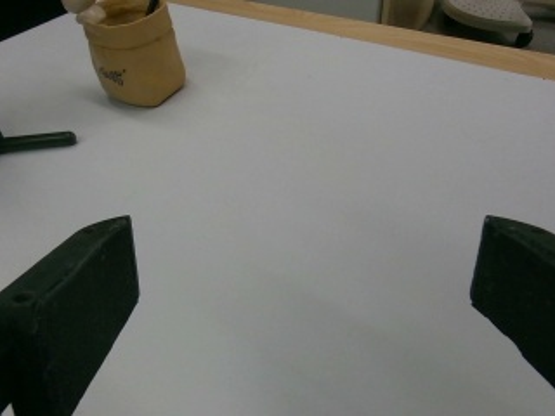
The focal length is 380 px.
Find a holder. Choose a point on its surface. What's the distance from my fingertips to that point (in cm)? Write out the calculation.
Where the fingertips would meet: at (299, 229), depth ≈ 11.2 cm
Holder: at (134, 56), depth ≈ 31.7 cm
Ahead = object depth - fingertip depth = 31.7 - 11.2 = 20.5 cm
Right of the fingertips ≈ -12.3 cm
Down from the fingertips ≈ -13.4 cm
Straight-line distance = √(ahead² + right² + down²) = √(20.5² + (-12.3)² + (-13.4)²) = 27.4 cm
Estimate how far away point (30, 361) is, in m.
0.059
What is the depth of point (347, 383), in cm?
17.4
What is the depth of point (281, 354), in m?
0.186
